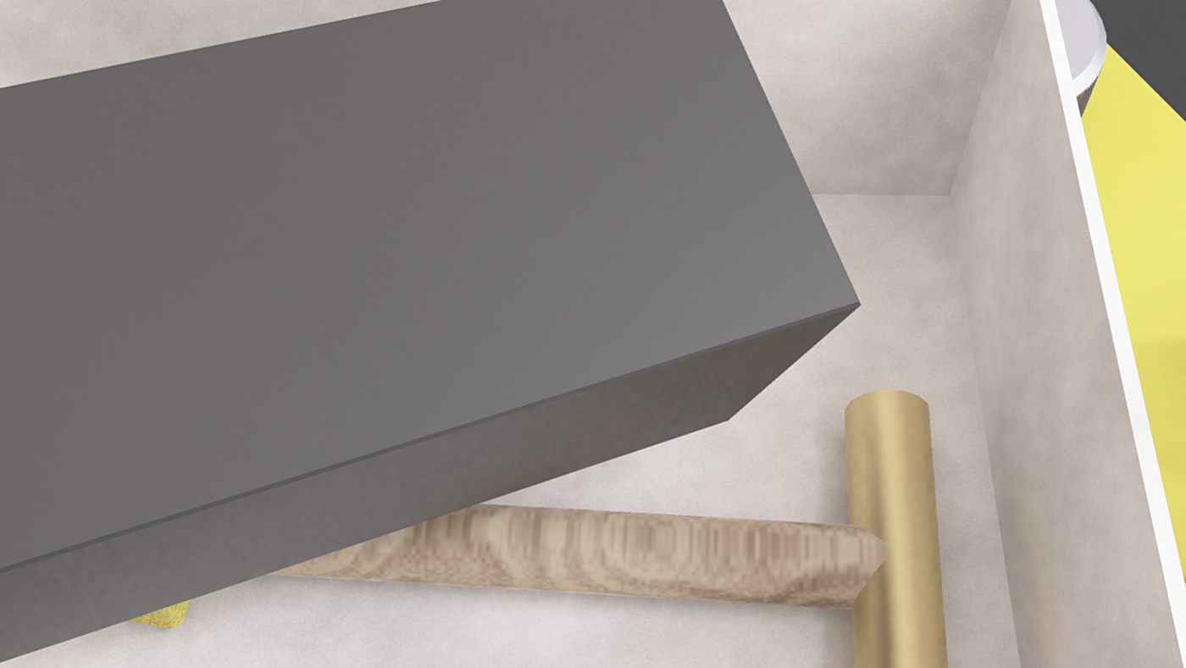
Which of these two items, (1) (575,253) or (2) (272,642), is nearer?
(1) (575,253)

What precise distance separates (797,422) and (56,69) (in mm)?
273

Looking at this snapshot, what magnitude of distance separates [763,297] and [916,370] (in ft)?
0.575

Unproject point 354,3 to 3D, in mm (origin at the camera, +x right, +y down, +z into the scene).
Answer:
(-75, -104, 461)

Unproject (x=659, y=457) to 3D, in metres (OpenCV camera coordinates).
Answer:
(0.022, 0.040, 0.473)

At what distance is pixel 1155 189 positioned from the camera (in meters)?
0.539

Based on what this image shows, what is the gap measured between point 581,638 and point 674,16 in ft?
0.623

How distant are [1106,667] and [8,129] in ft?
0.925

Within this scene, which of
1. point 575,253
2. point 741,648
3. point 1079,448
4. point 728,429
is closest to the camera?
point 575,253

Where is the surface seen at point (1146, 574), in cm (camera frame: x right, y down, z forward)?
(12.6, 5.5, 33.4)

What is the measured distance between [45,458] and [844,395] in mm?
279

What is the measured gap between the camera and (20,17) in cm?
46.9

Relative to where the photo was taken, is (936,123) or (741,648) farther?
(936,123)

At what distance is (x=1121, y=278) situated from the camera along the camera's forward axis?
20.34 inches

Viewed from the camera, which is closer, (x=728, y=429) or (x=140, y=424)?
(x=140, y=424)

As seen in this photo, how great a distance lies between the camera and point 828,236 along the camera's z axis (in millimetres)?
343

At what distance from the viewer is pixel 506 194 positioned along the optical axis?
32.5 centimetres

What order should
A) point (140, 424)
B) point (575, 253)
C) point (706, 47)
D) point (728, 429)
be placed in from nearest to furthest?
point (140, 424) → point (575, 253) → point (706, 47) → point (728, 429)

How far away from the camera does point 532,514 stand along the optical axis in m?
0.435

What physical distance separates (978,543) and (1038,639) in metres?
0.046

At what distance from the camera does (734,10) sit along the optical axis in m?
0.460

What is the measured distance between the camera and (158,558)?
31.0cm

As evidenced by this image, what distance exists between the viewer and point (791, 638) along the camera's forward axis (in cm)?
43.9
